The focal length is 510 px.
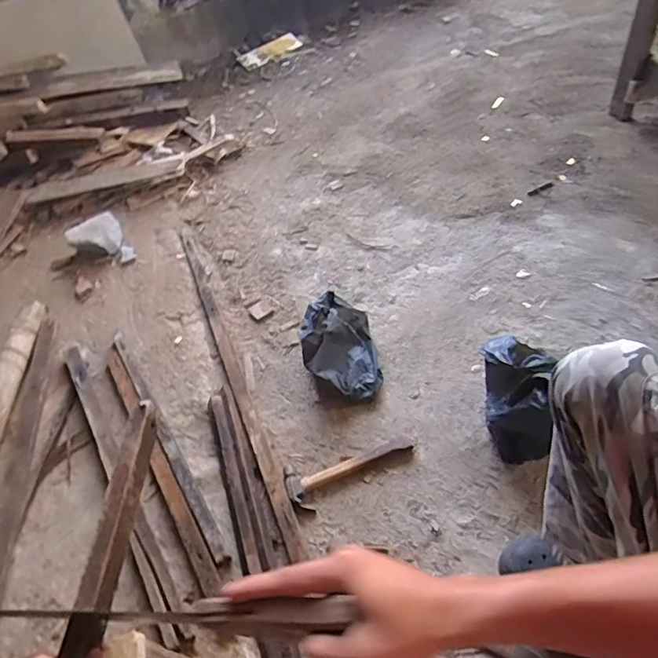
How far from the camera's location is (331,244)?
1.361 m

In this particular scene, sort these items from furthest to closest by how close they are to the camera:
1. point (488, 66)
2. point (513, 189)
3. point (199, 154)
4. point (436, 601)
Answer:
point (488, 66) → point (199, 154) → point (513, 189) → point (436, 601)

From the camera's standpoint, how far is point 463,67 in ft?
5.977

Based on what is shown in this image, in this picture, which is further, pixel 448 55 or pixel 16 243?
pixel 448 55

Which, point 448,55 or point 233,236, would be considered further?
point 448,55

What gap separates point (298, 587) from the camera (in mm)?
342

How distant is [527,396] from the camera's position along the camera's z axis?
2.761 feet

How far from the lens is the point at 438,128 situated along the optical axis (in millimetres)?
1594

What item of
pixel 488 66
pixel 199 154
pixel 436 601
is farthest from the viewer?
pixel 488 66

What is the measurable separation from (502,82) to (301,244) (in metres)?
0.958

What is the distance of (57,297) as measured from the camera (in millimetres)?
1310

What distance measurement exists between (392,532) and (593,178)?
1094 mm

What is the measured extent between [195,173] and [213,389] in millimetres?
811

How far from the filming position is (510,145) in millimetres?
1534

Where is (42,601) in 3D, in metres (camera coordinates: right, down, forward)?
(-0.473, 0.451, 0.843)

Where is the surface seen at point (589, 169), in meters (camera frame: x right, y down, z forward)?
(0.718, -0.439, 1.407)

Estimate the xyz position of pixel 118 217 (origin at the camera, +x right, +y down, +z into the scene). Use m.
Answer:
(-0.623, -0.332, 1.512)

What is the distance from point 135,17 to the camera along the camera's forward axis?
1838mm

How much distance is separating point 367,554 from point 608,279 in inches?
41.02

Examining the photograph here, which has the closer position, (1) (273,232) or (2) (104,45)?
(1) (273,232)

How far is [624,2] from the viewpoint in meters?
2.061

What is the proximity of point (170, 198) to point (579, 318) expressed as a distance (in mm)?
1159

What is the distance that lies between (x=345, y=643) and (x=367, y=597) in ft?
0.094
